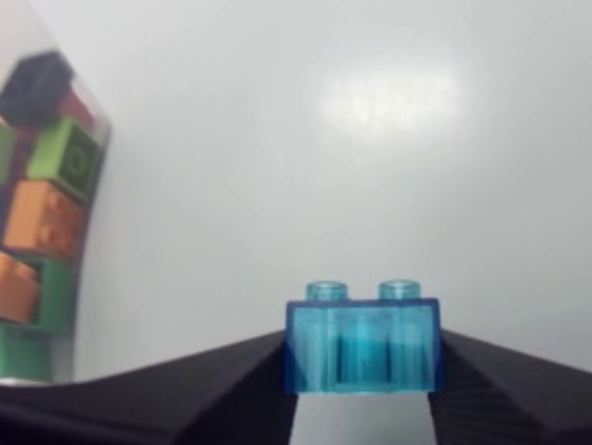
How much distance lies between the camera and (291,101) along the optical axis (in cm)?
21.0

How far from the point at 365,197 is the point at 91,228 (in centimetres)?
13.4

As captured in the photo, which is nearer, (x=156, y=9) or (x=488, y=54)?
(x=488, y=54)

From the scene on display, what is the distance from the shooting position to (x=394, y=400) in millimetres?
153

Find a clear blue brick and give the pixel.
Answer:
(363, 337)

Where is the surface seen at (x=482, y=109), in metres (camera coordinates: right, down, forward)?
(0.079, -0.049, 0.184)

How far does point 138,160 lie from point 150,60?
67 millimetres

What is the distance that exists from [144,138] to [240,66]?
61 mm

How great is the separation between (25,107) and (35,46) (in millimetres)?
29

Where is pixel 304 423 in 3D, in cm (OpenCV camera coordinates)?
(0.1, 7.3, 15.8)

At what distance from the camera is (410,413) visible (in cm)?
15.0

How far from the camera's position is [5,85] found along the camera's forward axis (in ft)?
0.499

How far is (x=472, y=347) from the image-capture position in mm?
82

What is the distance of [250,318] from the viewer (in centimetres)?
17.8

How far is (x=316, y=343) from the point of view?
0.310ft

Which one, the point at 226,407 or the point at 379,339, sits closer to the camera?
the point at 226,407

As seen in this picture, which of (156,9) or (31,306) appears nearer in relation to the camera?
(31,306)

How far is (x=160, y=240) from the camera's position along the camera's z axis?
201 mm
